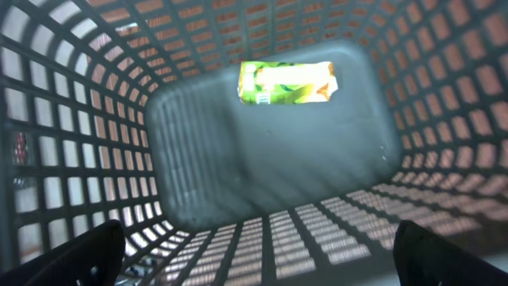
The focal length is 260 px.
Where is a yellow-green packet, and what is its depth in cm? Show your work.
Location: (274, 83)
Opposite edges: (239, 83), (336, 83)
Span in pixels = 336 - 239 = 97 px
Physical span: about 13.8 cm
Distance from the camera = focal length * physical span / span in pixels = 260 * 13.8 / 97 = 37.0 cm
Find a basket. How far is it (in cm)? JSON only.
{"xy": [101, 56], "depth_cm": 28.8}
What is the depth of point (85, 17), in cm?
24.7
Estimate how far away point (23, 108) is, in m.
0.205
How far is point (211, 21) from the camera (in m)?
0.300
